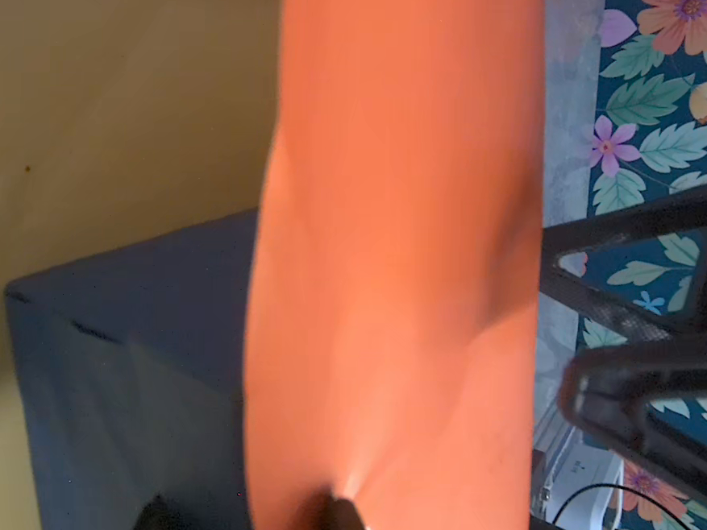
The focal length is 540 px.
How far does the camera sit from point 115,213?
0.11 meters

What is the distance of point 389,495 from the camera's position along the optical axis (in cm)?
10.9

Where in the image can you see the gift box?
(128, 356)

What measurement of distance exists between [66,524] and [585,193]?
0.59 metres

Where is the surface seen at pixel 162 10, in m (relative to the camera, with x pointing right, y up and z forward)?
(-0.044, 0.054, 0.113)

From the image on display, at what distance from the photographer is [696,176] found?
0.63 m

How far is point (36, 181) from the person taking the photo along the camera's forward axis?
9.7 centimetres

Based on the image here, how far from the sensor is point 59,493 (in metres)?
0.10

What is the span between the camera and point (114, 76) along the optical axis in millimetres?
107

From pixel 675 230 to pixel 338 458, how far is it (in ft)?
0.48

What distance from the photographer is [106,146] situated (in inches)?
4.25

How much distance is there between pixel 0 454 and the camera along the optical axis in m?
0.10

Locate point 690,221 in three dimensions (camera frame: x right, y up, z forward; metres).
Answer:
(0.101, 0.014, 0.188)
